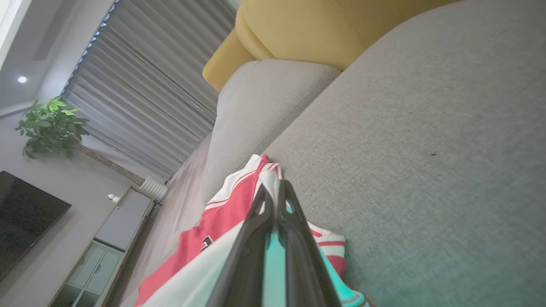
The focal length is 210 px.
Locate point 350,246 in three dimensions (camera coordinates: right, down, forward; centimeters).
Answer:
(5.7, 5.6, 15.4)

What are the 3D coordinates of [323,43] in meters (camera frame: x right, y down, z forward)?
(0.133, -0.342, 0.560)

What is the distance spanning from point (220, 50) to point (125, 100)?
1.897 metres

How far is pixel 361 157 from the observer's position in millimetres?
197

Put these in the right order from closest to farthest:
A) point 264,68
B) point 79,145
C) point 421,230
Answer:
point 421,230 < point 264,68 < point 79,145

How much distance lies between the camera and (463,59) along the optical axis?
18.3 cm

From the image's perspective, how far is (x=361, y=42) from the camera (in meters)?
0.463

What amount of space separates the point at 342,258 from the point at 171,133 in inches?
156.39

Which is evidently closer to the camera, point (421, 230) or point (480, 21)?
point (421, 230)

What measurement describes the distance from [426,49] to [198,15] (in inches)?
140.63

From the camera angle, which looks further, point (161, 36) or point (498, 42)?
point (161, 36)

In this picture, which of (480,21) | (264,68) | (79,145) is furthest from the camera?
(79,145)

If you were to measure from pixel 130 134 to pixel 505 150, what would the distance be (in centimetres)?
428.3

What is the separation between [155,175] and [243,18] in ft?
11.031

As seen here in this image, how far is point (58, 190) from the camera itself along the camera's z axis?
2295mm

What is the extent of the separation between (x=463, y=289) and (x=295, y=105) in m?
0.485

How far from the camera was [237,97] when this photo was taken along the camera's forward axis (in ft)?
3.573

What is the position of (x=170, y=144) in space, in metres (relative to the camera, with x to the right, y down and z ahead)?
(-1.819, -0.467, 3.696)

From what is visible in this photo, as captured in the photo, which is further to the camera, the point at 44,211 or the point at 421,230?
the point at 44,211

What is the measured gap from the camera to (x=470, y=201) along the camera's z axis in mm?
120

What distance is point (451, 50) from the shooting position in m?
0.201

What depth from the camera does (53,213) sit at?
205.7cm

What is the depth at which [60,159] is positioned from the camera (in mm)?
2576
